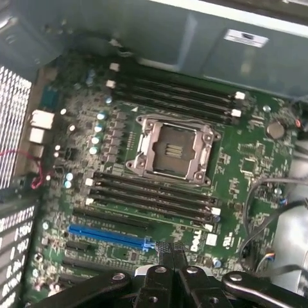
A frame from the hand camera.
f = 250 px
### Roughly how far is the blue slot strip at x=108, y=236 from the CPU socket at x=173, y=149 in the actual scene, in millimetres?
About 129 millimetres.

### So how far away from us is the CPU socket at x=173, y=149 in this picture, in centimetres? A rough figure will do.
About 31 centimetres.

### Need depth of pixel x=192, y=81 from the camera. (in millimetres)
About 308 millimetres.

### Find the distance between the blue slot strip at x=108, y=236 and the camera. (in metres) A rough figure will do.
About 0.30 metres.

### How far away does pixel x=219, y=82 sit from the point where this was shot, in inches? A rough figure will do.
About 12 inches.

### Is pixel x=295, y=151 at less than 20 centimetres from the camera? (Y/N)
N.

